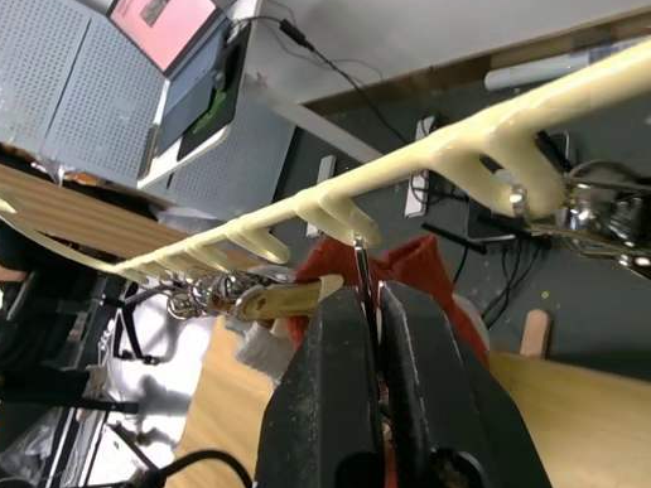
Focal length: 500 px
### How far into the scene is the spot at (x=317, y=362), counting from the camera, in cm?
approx. 7.1 centimeters

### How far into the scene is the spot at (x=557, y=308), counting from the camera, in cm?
approx. 94.0 centimeters

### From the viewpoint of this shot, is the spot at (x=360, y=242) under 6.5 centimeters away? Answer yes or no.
no

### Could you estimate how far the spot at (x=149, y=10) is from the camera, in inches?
approx. 47.8 inches

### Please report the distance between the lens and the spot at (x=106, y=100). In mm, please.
approx. 1536 millimeters

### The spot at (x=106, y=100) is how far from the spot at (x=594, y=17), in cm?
approx. 134.6 centimeters

